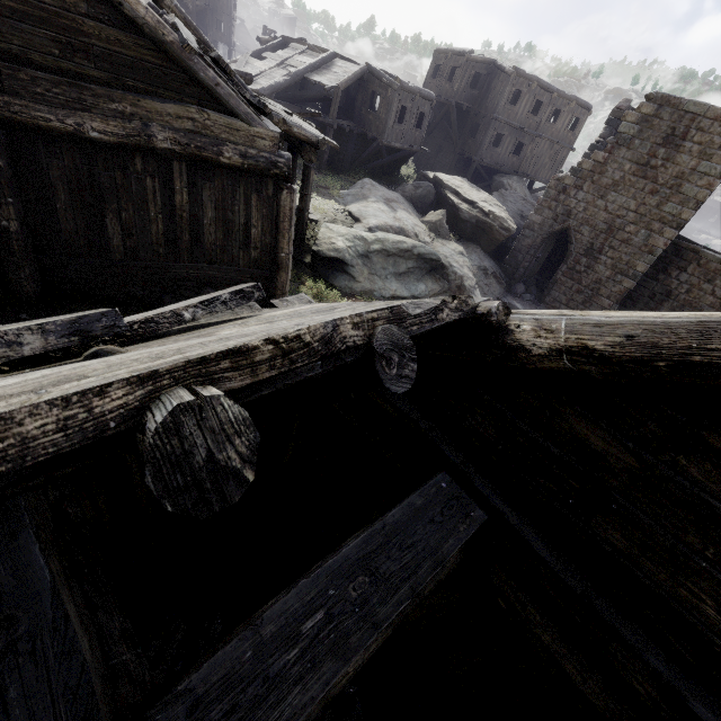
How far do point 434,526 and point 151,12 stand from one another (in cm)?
790

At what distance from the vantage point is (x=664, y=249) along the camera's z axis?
1605cm

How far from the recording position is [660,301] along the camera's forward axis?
17.5 m

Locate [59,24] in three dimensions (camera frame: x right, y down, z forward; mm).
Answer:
(-4359, -4864, 5215)

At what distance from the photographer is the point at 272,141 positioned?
7.12 metres

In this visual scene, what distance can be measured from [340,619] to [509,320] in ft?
5.78

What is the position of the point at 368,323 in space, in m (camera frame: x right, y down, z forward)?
(0.03, -0.15, 1.48)

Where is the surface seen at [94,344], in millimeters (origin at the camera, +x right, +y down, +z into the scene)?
(-1475, -90, 1995)

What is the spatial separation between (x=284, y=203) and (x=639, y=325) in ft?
24.5

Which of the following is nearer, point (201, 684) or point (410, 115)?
point (201, 684)

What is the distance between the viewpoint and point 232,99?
649cm

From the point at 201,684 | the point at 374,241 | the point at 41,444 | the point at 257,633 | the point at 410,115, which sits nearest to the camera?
the point at 41,444

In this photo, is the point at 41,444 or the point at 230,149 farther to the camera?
the point at 230,149

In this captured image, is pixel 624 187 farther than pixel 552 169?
No

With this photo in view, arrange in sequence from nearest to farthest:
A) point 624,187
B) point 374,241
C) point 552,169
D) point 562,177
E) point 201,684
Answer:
point 201,684 → point 374,241 → point 624,187 → point 562,177 → point 552,169

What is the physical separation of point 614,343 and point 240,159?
24.2ft

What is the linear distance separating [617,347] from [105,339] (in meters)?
2.68

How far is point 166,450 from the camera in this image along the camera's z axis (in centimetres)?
82

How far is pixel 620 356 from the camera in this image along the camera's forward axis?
1.70 meters

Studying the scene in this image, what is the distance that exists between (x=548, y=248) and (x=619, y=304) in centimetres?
472

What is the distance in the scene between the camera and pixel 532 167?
30.2 m

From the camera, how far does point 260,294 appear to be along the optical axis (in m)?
3.07

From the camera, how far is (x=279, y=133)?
7121mm
